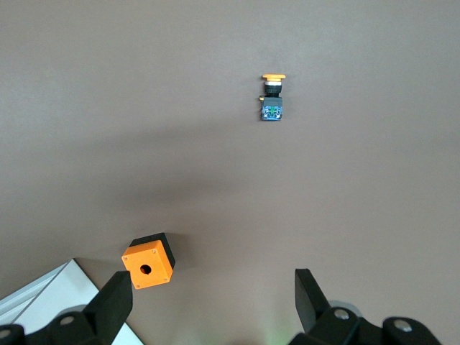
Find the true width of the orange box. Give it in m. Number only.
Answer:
0.092
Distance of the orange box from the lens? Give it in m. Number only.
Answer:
0.525
